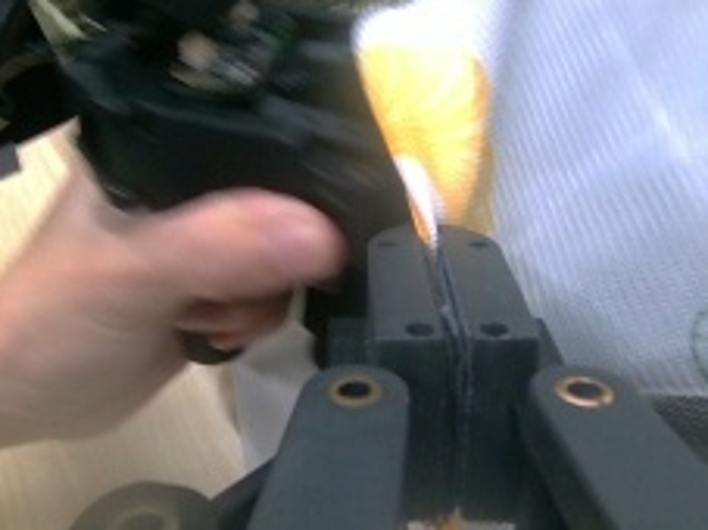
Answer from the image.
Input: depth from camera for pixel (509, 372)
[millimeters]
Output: Around 79 millimeters.
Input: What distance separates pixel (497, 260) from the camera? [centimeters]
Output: Roughly 9.6 centimeters.
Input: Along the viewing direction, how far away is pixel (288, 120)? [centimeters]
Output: It's roughly 15.1 centimeters from the lens.
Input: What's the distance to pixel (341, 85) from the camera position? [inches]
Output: Maybe 6.8 inches.
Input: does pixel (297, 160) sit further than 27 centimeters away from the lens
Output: nope
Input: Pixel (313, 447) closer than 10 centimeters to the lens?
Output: yep
